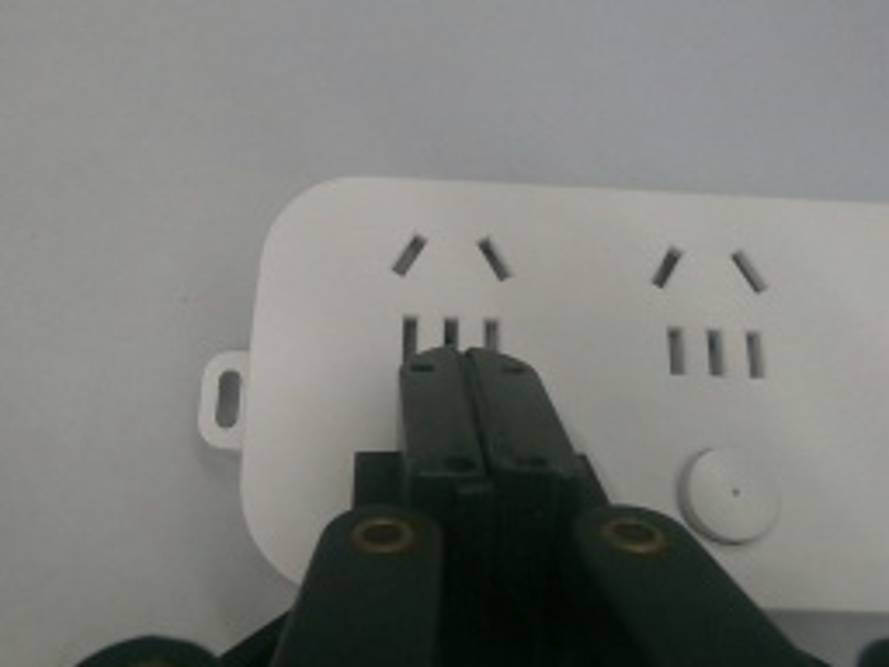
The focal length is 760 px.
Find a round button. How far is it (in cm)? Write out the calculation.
Pixel: (727, 491)
Edges: (682, 496), (776, 496)
Apparent span = 776 - 682 = 94 px
Real span ~ 1.4 cm
Distance = focal length * real span / apparent span = 760 * 1.4 / 94 = 11.3 cm
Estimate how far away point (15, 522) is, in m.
0.136
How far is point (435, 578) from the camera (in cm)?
6.3
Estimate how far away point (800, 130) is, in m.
0.168
